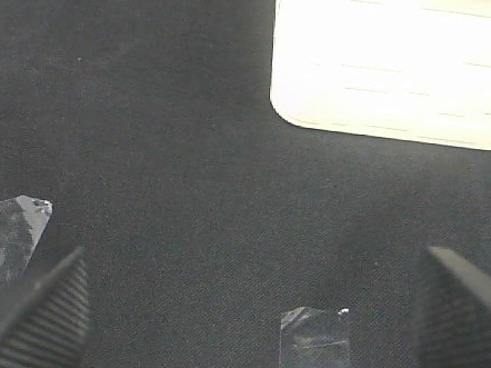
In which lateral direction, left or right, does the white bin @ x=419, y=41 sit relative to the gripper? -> For the white bin @ x=419, y=41, it's right.
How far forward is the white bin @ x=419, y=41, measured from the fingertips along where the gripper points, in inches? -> Roughly 10.7 inches ahead of the tips.
